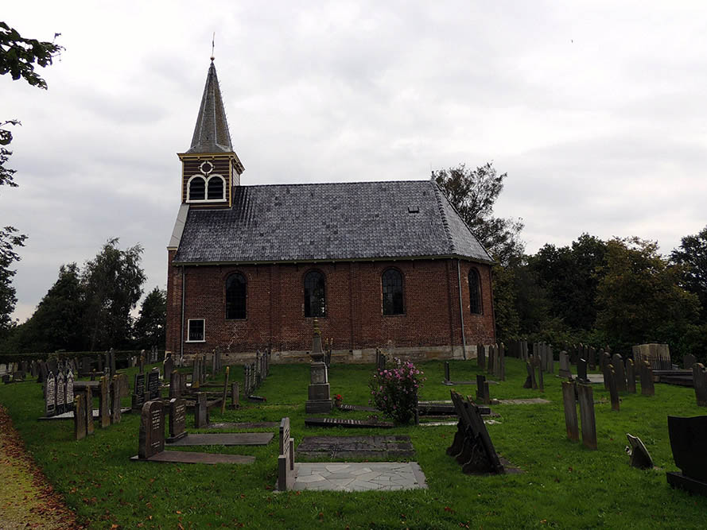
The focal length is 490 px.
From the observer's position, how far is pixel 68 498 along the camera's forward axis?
246 inches

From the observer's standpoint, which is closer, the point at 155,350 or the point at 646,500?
the point at 646,500

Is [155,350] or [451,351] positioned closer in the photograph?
[451,351]

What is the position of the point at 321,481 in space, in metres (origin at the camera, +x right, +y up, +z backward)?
(-0.45, -3.01, -6.85)

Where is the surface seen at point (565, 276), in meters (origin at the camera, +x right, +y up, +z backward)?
(21.14, -1.19, -49.97)

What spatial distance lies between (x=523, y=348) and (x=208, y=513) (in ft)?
69.3

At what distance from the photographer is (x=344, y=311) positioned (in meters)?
25.4

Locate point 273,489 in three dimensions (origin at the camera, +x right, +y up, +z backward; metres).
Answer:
(-1.04, -2.95, -6.43)

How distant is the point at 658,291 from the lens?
26.5 m

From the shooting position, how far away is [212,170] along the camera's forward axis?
93.4 ft

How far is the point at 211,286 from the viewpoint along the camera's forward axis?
25564 millimetres

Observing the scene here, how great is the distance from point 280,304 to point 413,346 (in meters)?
7.13

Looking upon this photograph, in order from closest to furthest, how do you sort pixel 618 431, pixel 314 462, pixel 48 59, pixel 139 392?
pixel 48 59 → pixel 314 462 → pixel 618 431 → pixel 139 392

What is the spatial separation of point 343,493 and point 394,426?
4.46m

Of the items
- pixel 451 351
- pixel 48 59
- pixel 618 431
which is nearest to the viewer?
pixel 48 59

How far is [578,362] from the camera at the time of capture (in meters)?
17.2

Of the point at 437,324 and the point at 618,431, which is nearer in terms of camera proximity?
the point at 618,431

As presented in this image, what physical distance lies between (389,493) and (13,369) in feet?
94.5

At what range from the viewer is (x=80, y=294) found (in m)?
43.8

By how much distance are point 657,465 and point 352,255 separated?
1917cm

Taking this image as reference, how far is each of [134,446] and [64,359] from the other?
2378 centimetres

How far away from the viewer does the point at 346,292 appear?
2555 cm

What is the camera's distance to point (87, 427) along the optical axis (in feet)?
33.8
